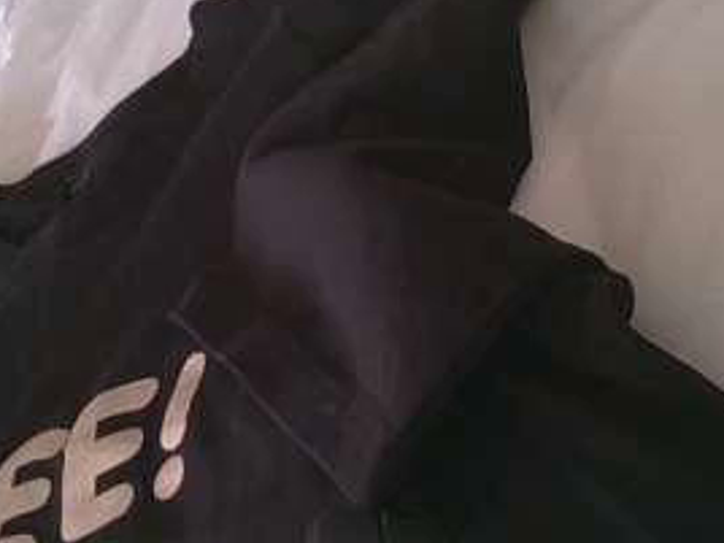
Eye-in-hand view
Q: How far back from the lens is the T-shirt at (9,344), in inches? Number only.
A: 16.5
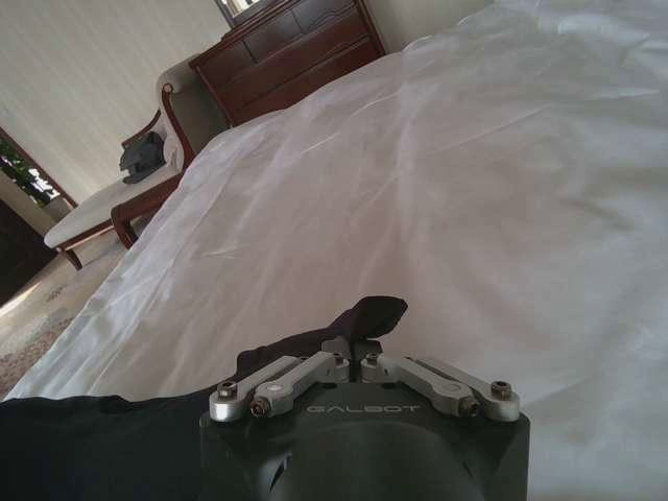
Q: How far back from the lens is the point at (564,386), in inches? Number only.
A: 9.6
